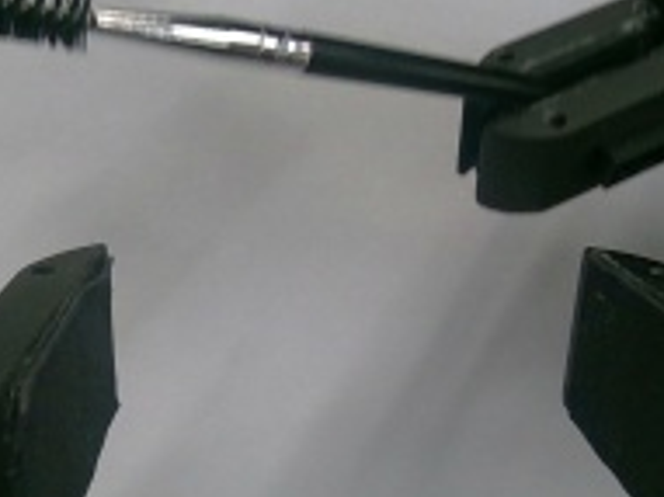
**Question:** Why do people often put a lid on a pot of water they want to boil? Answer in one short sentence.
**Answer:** A lid traps the heat so the water boils sooner.

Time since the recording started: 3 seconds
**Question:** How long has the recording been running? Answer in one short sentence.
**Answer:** The recording has been running for 3 seconds.

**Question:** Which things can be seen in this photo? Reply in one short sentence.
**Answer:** A thin brush, black gripper parts and a pale grey-white surface are in view.

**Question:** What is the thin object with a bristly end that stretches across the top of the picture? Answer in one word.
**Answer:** Brush

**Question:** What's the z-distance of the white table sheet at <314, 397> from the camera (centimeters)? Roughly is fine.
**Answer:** 20 cm

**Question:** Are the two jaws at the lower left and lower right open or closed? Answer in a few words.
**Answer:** Open, with a gap between

